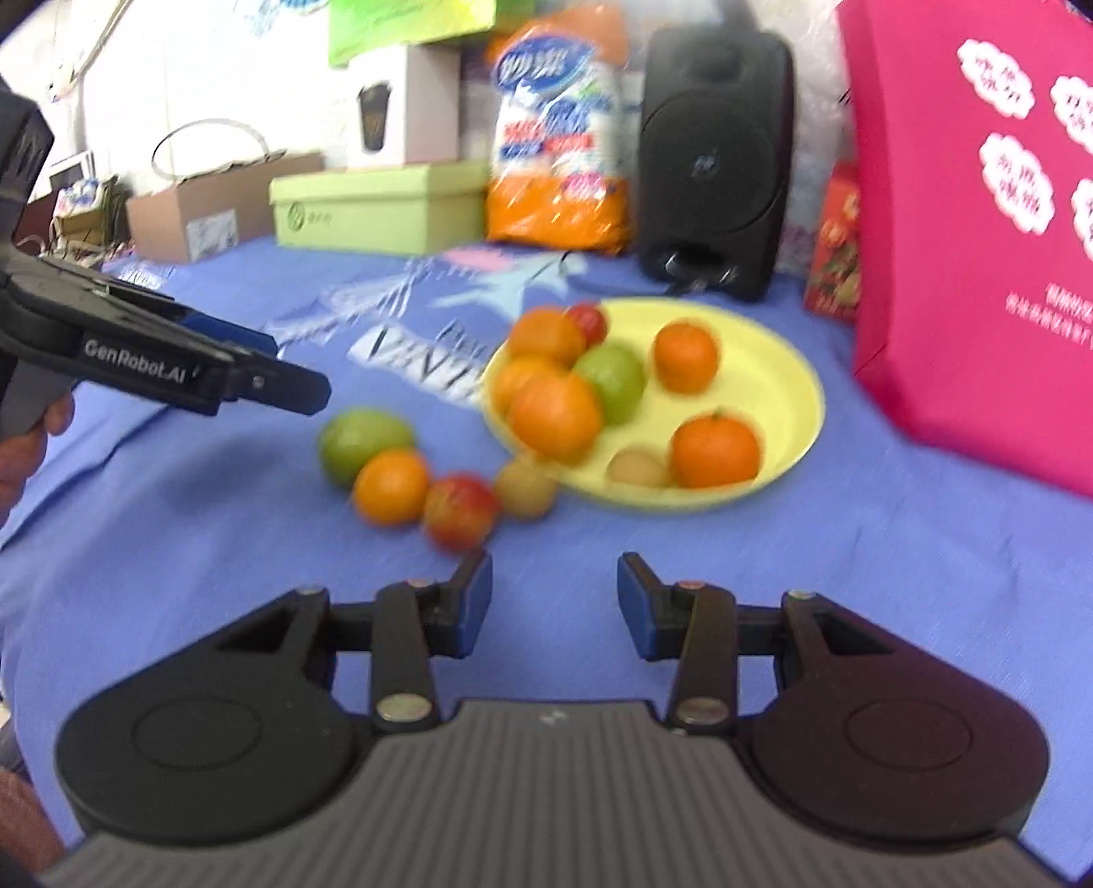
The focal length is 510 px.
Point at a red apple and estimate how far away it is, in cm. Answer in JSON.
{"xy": [460, 512], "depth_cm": 18.5}
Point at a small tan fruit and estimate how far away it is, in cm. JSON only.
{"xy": [524, 487], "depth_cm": 20.0}
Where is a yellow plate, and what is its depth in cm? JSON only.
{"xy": [786, 436], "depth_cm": 24.4}
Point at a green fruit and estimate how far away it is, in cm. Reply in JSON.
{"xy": [361, 441], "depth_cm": 21.1}
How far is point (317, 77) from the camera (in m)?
0.586
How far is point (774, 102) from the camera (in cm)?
28.8
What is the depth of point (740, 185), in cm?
33.3
